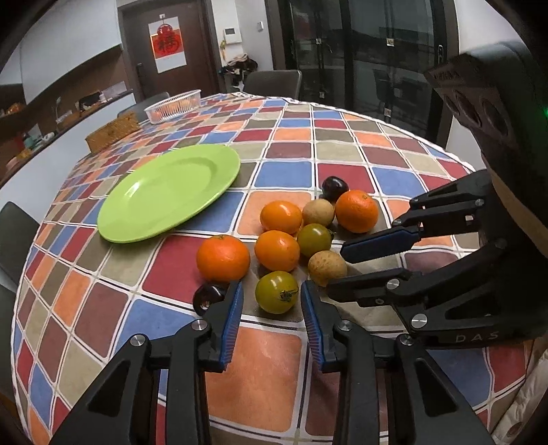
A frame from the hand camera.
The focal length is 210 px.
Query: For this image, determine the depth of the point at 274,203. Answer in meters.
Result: 0.182
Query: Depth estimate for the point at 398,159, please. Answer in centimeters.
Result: 27.8
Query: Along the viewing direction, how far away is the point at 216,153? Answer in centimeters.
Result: 29.7
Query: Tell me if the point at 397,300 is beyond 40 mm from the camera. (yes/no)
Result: Yes
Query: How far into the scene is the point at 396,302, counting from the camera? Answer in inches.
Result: 3.3
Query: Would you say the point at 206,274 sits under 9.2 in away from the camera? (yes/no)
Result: Yes
